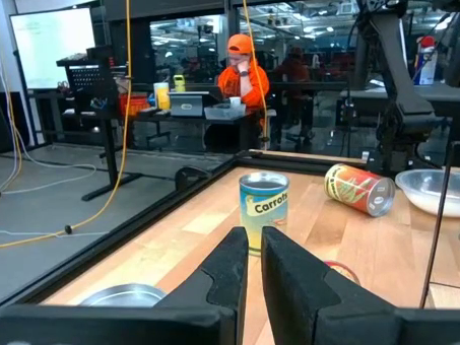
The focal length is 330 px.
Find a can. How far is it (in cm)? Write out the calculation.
Location: (354, 187)
Opposite edges: (325, 179), (392, 200)
Apparent span = √((392 - 325)² + (200 - 179)²) = 70 px
True span ≈ 11.6 cm
Distance from the camera = focal length × true span / apparent span = 330 × 11.6 / 70 = 54.7 cm
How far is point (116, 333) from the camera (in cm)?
3.6
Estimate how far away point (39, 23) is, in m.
3.649
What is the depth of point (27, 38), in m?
3.731
